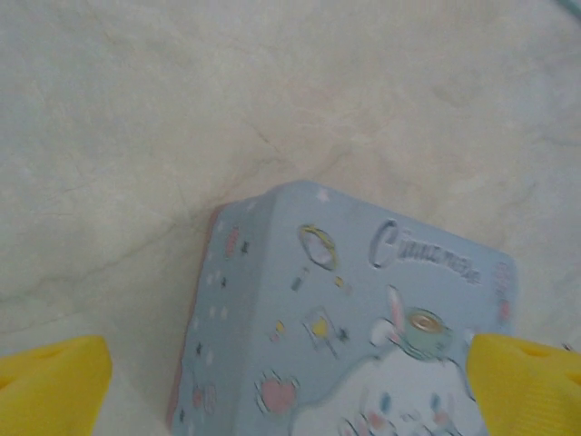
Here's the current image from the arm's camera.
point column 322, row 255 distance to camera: 13.8 centimeters
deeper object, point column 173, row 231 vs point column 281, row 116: Point column 281, row 116
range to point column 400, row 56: 28.9 centimeters
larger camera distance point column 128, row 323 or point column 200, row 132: Point column 200, row 132
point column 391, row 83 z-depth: 28.1 centimeters
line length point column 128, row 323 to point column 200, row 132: 10.4 centimeters
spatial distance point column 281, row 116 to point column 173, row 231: 9.8 centimeters
